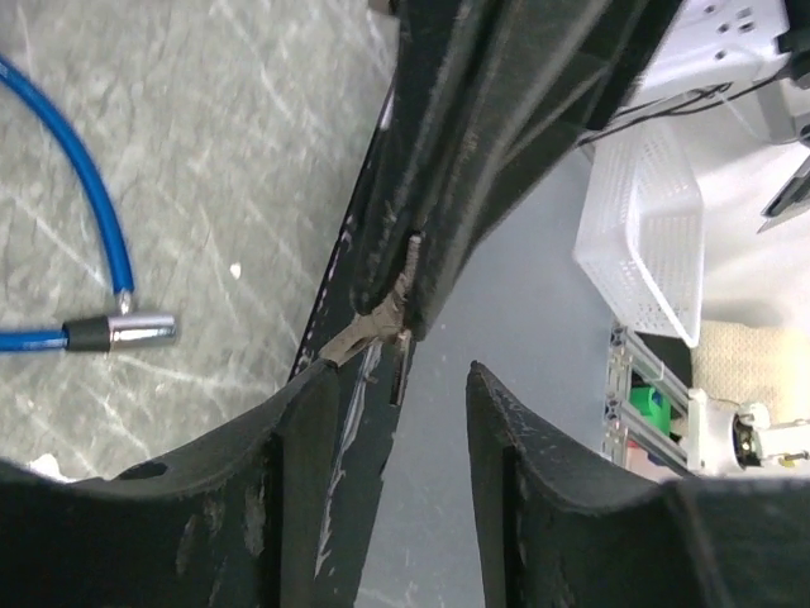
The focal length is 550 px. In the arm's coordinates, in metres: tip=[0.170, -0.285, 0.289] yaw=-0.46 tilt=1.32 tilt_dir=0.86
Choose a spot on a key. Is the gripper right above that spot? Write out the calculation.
Key: pixel (380, 327)
Spot straight below the gripper: (104, 435)
Offset right in the picture ≈ -0.021 m (measured parallel to the ground, though from here the point appears right of the landing spot)
Offset up in the picture ≈ 0.005 m
Picture right, in the arm's axes = (cos(yaw), sin(yaw)) = (cos(-0.46), sin(-0.46)) = (0.896, -0.444)
Picture up, in the arm's axes = (-sin(yaw), cos(yaw)) = (0.444, 0.896)
Move = offset right × picture right + offset up × picture up = -0.021 × (0.896, -0.444) + 0.005 × (0.444, 0.896) = (-0.017, 0.014) m
New position = tip + move = (0.170, -0.285) + (-0.017, 0.014) = (0.153, -0.271) m
Distance to move = √((-0.017)² + 0.014²) = 0.022 m
Lined up (within 0.02 m)? 0.022 ≥ 0.02, so no
